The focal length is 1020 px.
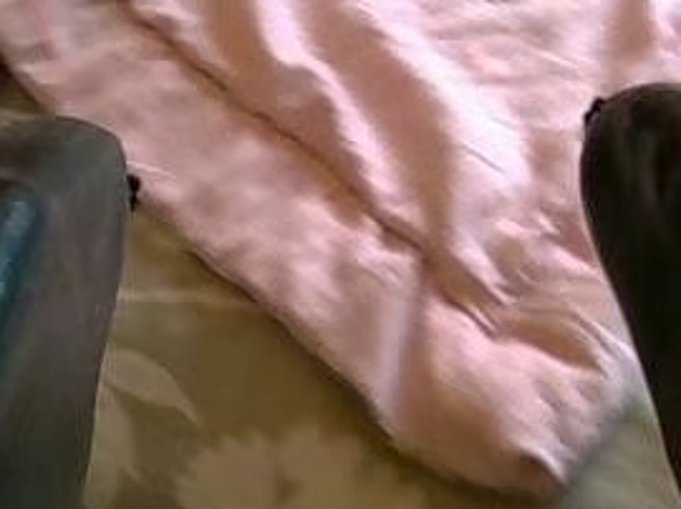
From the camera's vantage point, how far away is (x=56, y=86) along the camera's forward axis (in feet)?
1.22

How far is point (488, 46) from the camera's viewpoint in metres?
0.40

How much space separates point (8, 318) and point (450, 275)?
26.2 centimetres

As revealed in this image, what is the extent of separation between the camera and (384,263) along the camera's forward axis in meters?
0.32

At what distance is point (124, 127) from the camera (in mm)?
365

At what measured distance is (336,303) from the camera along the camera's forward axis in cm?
31.6

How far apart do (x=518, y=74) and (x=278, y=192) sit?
0.11 metres

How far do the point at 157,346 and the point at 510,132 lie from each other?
144 mm

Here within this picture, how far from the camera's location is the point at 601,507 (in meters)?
0.29

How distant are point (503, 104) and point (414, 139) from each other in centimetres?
4.3

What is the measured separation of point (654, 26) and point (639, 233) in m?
0.34

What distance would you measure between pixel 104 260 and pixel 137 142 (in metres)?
0.28

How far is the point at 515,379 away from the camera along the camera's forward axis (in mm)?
293

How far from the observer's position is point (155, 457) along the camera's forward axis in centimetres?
32.6

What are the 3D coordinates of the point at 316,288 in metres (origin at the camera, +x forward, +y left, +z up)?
(0.320, 0.008, -0.011)

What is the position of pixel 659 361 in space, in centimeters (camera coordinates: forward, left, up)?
(8.7, -2.7, -0.9)

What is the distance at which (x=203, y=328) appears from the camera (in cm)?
33.1

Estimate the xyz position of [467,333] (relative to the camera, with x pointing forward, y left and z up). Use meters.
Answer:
(0.305, -0.038, -0.024)
